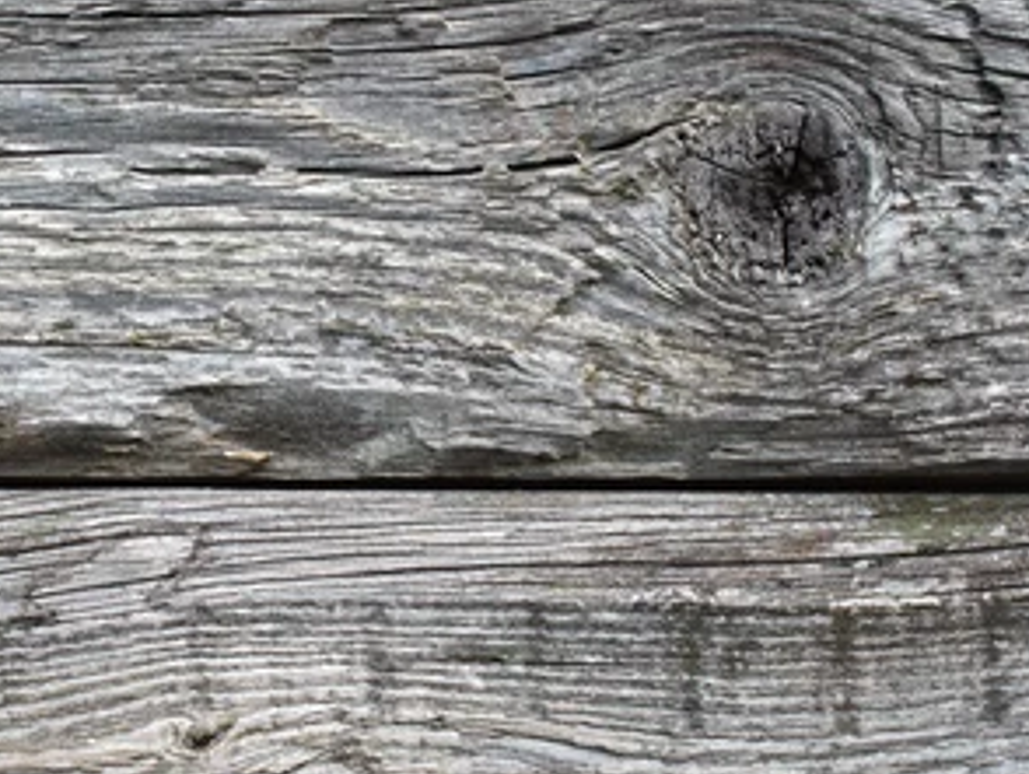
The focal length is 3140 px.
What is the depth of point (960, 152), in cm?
58.5
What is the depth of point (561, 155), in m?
0.580
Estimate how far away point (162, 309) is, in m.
0.580
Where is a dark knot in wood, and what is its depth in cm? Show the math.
Pixel: (775, 190)
Endpoints: (677, 145), (862, 232)
Size in pixels = sqrt((862 - 677)^2 + (232 - 145)^2) = 204 px
Physical size: about 3.8 cm
Depth = focal length * physical size / size in pixels = 3140 * 3.8 / 204 = 58.5 cm
